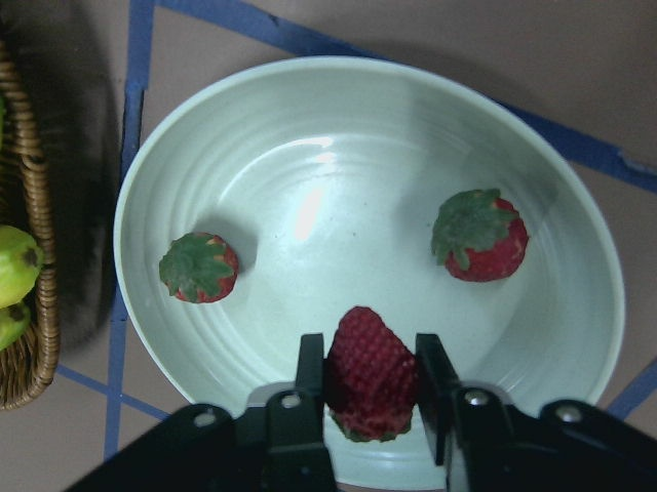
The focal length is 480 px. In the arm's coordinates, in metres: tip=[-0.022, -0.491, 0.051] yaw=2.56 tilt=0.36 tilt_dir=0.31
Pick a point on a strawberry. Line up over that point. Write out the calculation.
Strawberry: at (371, 366)
Where the gripper would land: (370, 361)
Gap right in the image ≈ 0.003 m
Gap up in the image ≈ 0.014 m
Image right, in the arm's axes = (cos(yaw), sin(yaw)) = (cos(2.56), sin(2.56)) = (-0.836, 0.549)
Image up, in the arm's axes = (-sin(yaw), cos(yaw)) = (-0.549, -0.836)
Move = gap right * image right + gap up * image up = 0.003 * (-0.836, 0.549) + 0.014 * (-0.549, -0.836) = (-0.010, -0.010) m
Goal = tip + move = (-0.022, -0.491) + (-0.010, -0.010) = (-0.032, -0.501) m
Length of the move = sqrt((-0.010)^2 + (-0.010)^2) = 0.014 m
Already lined up (within 0.02 m)? 0.014 < 0.02, so yes
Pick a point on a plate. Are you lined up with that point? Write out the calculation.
Plate: at (322, 163)
Where the gripper would land: (370, 361)
Gap right in the image ≈ -0.027 m
Gap up in the image ≈ 0.053 m
Image right, in the arm's axes = (cos(yaw), sin(yaw)) = (cos(2.56), sin(2.56)) = (-0.836, 0.549)
Image up, in the arm's axes = (-sin(yaw), cos(yaw)) = (-0.549, -0.836)
Move = gap right * image right + gap up * image up = -0.027 * (-0.836, 0.549) + 0.053 * (-0.549, -0.836) = (-0.007, -0.059) m
Goal = tip + move = (-0.022, -0.491) + (-0.007, -0.059) = (-0.029, -0.550) m
Length of the move = sqrt((-0.007)^2 + (-0.059)^2) = 0.059 m
Lined up (within 0.02 m)? 0.059 >= 0.02, so no
